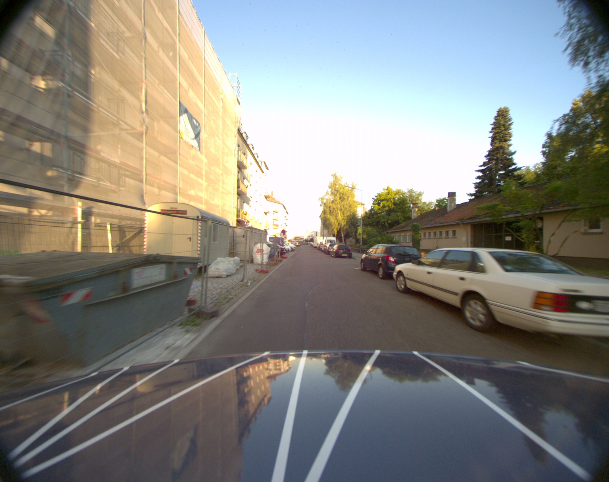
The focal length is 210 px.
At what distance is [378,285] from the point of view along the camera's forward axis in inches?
320

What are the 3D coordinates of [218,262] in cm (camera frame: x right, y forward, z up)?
(-415, 1020, -88)

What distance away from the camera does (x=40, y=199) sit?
6.93 meters

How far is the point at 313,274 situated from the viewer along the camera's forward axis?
10799 millimetres

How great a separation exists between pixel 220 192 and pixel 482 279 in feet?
60.4

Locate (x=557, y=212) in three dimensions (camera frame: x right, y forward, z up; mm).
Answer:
(14611, 12390, 1791)

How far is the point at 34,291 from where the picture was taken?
2297 mm

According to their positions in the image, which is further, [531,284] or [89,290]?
[531,284]

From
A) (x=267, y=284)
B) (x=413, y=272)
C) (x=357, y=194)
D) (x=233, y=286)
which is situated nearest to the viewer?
(x=413, y=272)

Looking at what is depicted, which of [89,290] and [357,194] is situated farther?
[357,194]

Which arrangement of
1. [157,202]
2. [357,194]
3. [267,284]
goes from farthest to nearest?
[357,194] → [157,202] → [267,284]

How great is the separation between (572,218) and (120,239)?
71.5 feet

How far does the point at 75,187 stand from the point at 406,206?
4630 cm

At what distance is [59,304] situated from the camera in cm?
231

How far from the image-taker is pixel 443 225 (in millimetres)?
23455

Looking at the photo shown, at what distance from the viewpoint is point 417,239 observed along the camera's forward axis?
23.1 metres

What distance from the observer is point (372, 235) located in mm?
36631

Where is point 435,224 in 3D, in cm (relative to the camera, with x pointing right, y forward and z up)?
(1470, 2414, 211)

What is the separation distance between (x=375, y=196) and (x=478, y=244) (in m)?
31.1

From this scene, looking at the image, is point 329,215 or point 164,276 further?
point 329,215

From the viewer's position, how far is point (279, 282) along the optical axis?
28.7 feet

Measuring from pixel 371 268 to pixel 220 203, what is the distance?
56.6 ft

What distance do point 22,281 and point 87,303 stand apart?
2.71 ft
